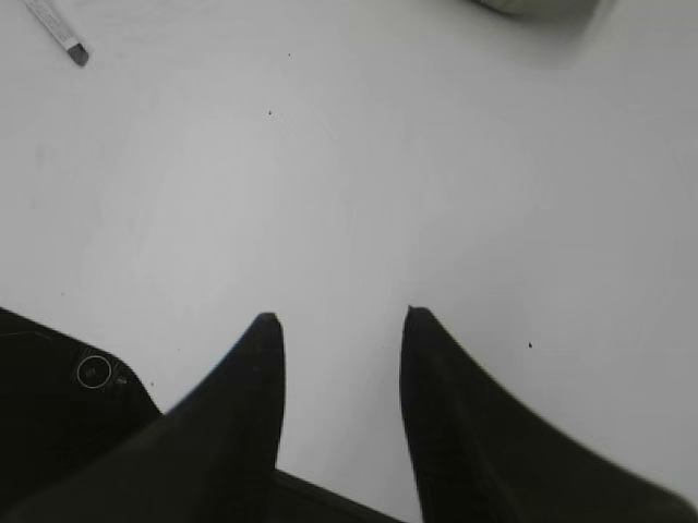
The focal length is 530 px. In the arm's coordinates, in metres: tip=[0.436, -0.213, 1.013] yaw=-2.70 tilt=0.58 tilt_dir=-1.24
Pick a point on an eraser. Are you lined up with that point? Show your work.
Eraser: pixel (60, 34)
Spot straight below the gripper: (314, 331)
Gap right in the image: about -0.163 m
Gap up in the image: about 0.191 m
Image right, in the arm's axes = (cos(yaw), sin(yaw)) = (cos(-2.70), sin(-2.70)) = (-0.904, -0.427)
Image up, in the arm's axes = (-sin(yaw), cos(yaw)) = (0.427, -0.904)
Move = gap right * image right + gap up * image up = -0.163 * (-0.904, -0.427) + 0.191 * (0.427, -0.904) = (0.229, -0.103) m
Target = tip + move = (0.436, -0.213) + (0.229, -0.103) = (0.665, -0.316) m
Length of the move = sqrt(0.229^2 + (-0.103)^2) = 0.251 m
Lined up (within 0.02 m)? 0.251 >= 0.02, so no
